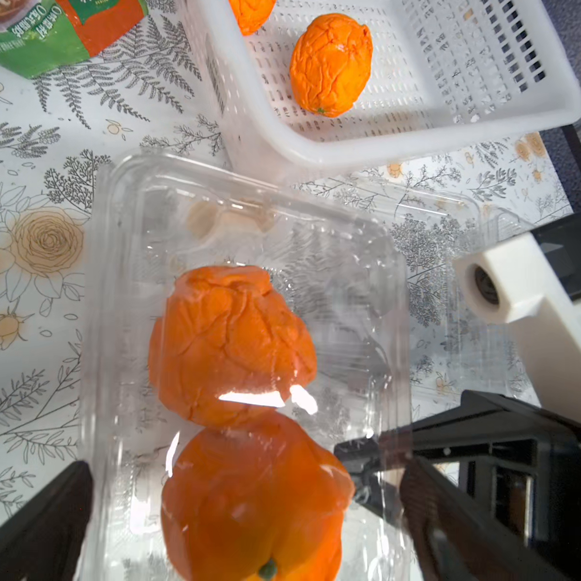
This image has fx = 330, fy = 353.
How far is the fingertip position from the orange at (331,59) in mm? Tell me briefly.
Answer:
Roughly 269 mm.
how far ahead along the gripper direction is the white basket at (473,77)
Report lengths in mm. Tell me briefly.
Answer:
337 mm forward.
The white basket at (473,77): does the gripper go up or down in its camera picture to point straight at it? Tell me briefly.
Answer:
It's up.
distance left right from fingers to the container at (328,255) in mm? Tell me briefly.
Answer:
Looks like 72 mm to the right.
